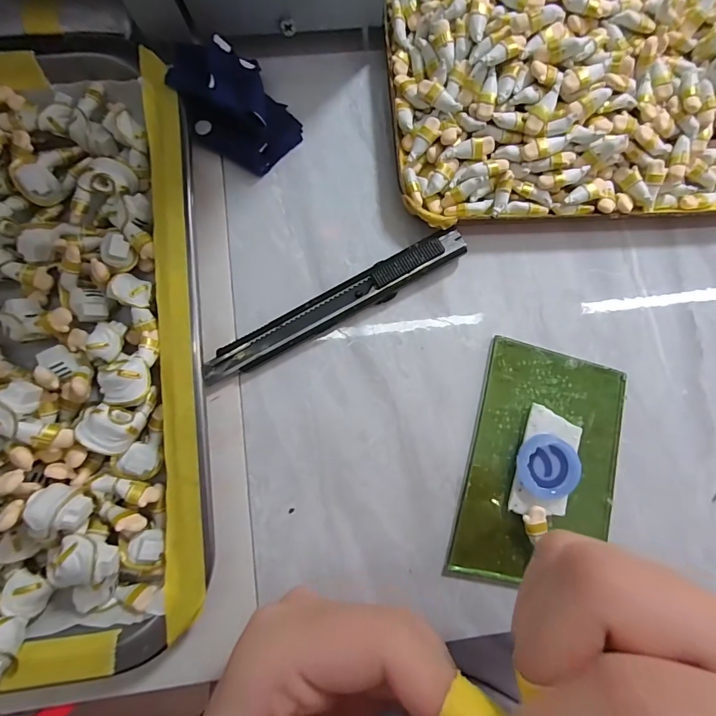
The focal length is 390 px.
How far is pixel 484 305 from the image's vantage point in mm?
184

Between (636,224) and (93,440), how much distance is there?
261 millimetres

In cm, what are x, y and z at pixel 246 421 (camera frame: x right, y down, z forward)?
(-5.1, 2.9, 18.4)

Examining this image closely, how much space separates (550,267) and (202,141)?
0.180 meters

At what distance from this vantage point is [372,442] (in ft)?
0.593

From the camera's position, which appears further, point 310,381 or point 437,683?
point 310,381

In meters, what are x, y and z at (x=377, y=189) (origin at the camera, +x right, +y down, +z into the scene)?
(0.010, -0.084, 0.188)

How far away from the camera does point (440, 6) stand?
167 mm

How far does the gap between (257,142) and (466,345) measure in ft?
0.449

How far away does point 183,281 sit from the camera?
0.166 meters

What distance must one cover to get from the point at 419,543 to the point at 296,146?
0.197 meters

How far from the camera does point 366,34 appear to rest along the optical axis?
0.193 m

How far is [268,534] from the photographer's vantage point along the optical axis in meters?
0.180

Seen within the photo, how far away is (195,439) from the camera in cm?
16.3

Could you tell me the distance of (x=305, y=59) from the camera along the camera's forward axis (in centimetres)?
19.2

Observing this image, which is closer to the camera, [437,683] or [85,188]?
[437,683]

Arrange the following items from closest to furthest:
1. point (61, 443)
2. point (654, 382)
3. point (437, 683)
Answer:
point (437, 683), point (61, 443), point (654, 382)

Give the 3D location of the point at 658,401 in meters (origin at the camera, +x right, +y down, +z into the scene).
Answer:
(0.144, 0.021, 0.178)

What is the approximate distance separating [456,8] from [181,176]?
14.2cm

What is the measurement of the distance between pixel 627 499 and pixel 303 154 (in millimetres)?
226

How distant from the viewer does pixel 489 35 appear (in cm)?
16.2

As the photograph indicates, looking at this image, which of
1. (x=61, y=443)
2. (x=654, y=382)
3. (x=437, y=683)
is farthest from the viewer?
(x=654, y=382)

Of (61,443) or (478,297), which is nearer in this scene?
(61,443)
